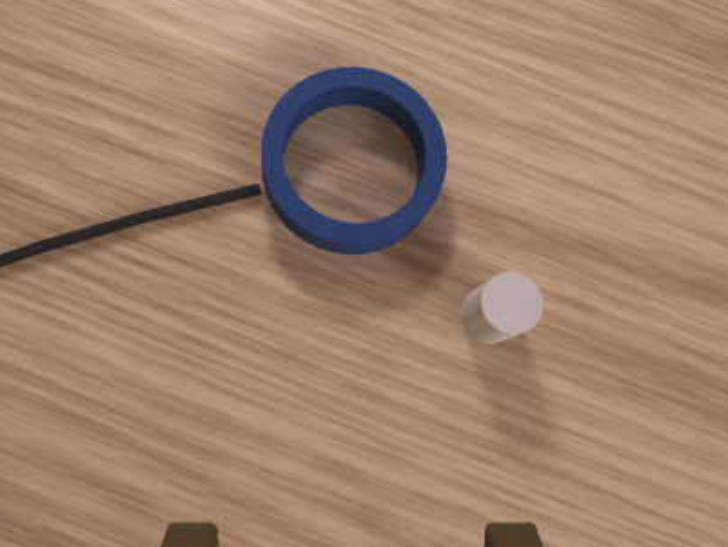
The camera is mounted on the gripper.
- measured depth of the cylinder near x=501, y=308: 0.355 meters
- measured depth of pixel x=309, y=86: 0.385 meters
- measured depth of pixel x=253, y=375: 0.374 meters
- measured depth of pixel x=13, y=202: 0.379 meters
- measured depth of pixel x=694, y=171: 0.427 meters
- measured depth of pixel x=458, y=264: 0.399 meters
